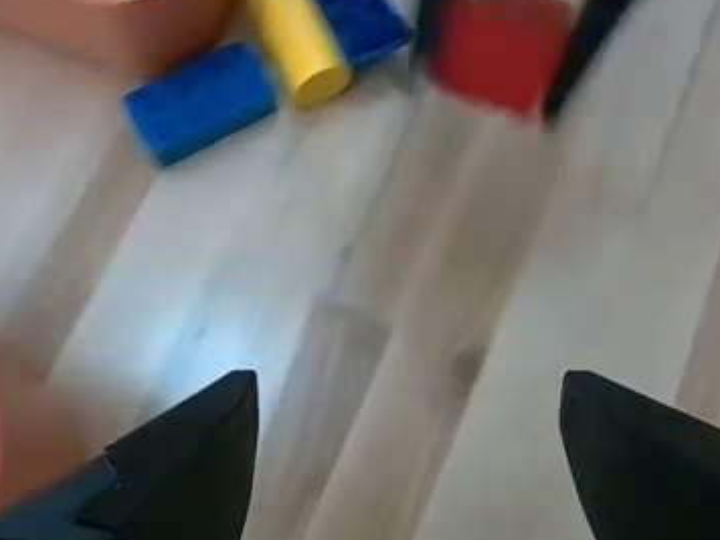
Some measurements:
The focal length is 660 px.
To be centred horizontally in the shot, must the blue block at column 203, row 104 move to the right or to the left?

Right

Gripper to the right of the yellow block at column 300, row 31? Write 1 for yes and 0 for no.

1

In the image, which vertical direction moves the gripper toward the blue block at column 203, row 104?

Up

